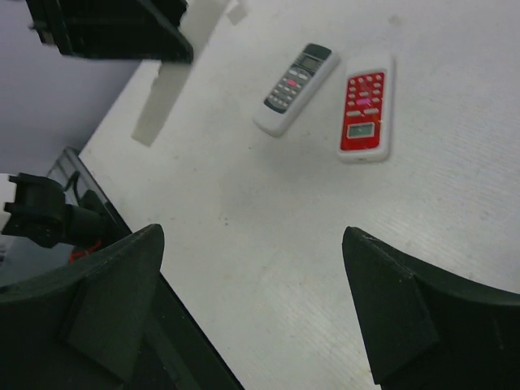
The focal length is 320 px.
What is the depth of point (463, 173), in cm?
28.9
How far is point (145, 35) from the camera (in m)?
0.213
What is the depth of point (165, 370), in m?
0.385
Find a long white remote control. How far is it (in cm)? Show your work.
Location: (286, 101)
Opposite edges: (262, 130), (326, 48)
Apparent size = sqrt((326 - 262)^2 + (130 - 48)^2) = 104 px
Real size: about 13.1 cm
Depth = focal length * real size / apparent size = 320 * 13.1 / 104 = 40.3 cm
